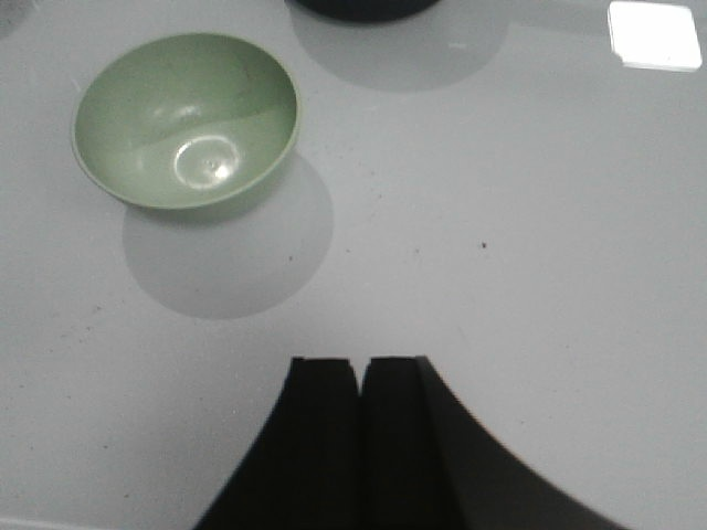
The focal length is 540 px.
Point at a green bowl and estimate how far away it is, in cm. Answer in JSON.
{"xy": [188, 122], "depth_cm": 39.4}
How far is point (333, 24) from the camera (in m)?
0.435
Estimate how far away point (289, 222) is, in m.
0.356
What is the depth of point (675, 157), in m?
0.378
